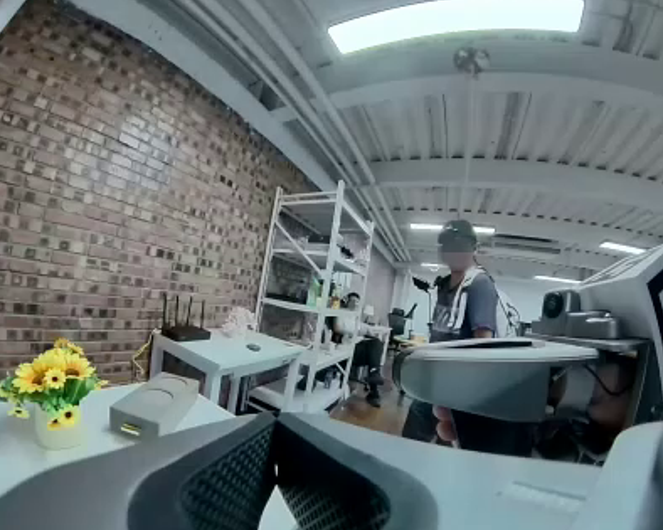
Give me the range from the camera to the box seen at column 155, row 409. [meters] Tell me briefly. About 0.38 meters.
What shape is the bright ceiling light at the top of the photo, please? A long rectangle
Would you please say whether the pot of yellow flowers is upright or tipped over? The pot of yellow flowers is standing upright.
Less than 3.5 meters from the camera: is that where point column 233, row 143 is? Yes.
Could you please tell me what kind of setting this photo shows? It shows an indoor workspace with a brick wall and exposed ceiling beams.
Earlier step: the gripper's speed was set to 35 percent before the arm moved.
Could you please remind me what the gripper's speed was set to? 35 percent
